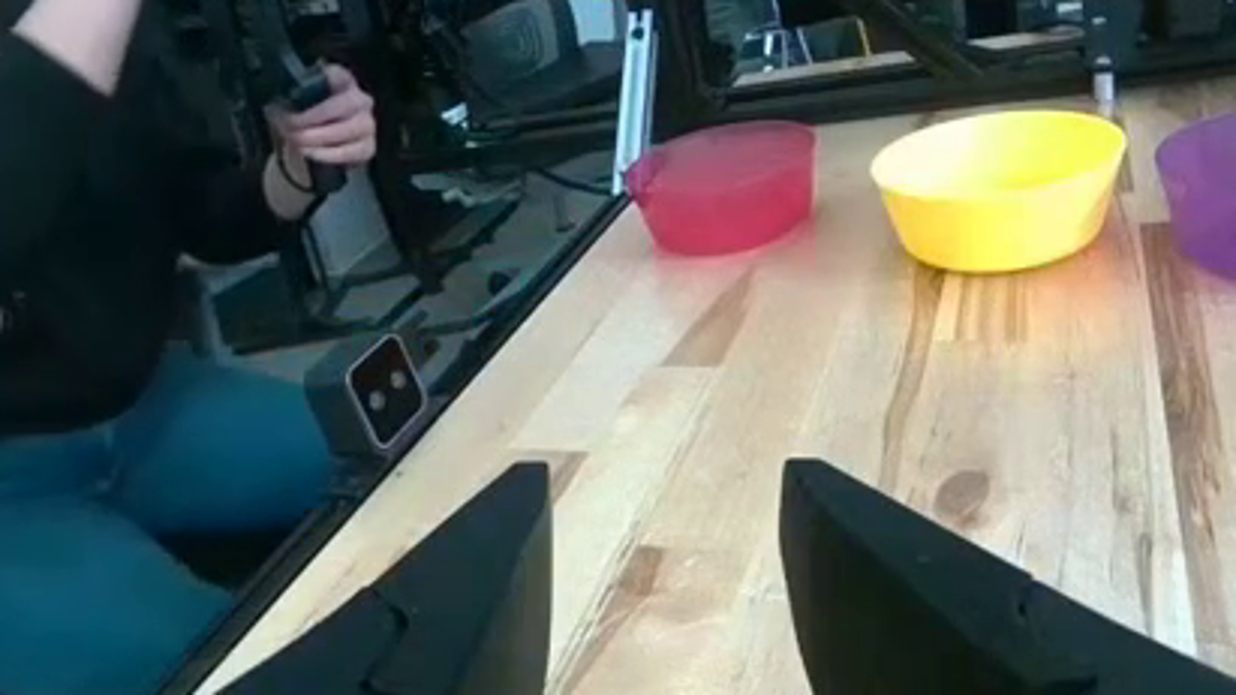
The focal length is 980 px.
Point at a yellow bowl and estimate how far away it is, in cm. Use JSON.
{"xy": [1026, 194], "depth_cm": 44.4}
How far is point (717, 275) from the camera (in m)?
0.56
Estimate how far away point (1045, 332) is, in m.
0.42
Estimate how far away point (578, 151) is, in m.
0.87
